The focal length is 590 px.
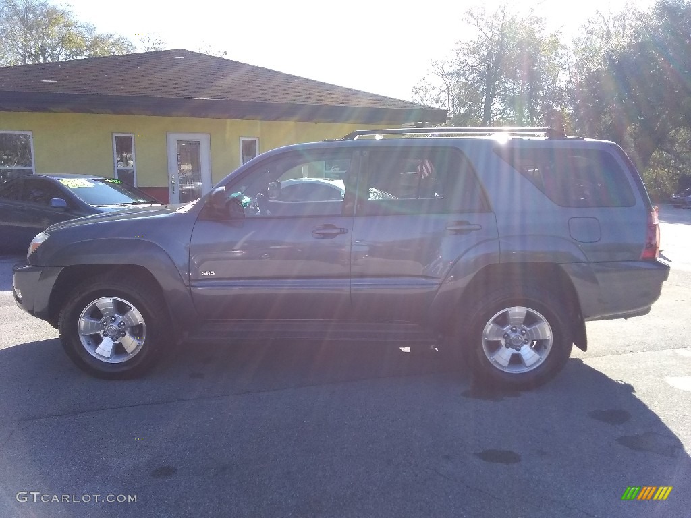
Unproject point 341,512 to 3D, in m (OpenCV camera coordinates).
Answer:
(-0.02, 1.27, 2.96)

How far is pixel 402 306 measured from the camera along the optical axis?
4520 mm

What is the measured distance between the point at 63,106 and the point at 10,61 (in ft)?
117

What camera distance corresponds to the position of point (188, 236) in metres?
4.57

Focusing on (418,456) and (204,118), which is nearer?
(418,456)

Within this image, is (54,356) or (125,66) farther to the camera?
(125,66)

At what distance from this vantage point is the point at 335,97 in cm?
1630

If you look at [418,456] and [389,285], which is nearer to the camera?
[418,456]

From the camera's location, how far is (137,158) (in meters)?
15.0

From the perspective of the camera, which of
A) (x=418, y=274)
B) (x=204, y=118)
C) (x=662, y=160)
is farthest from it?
(x=662, y=160)

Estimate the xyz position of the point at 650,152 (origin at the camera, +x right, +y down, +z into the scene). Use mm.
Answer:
(16833, -5859, 32562)

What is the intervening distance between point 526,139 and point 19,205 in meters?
8.64

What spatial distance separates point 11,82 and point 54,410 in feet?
41.7

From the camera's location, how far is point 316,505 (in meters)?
3.02

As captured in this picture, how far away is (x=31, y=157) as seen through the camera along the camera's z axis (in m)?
14.5

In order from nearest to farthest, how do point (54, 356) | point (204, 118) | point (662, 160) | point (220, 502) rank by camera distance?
1. point (220, 502)
2. point (54, 356)
3. point (204, 118)
4. point (662, 160)

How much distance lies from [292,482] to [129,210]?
10.9 ft

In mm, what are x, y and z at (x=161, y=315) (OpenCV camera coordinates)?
(-1452, 450, 4664)

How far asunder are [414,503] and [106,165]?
45.7ft

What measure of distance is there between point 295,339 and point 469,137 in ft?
7.01

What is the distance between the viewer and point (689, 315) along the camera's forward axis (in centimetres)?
677

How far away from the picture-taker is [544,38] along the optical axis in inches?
1657

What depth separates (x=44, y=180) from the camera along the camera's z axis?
32.1 ft
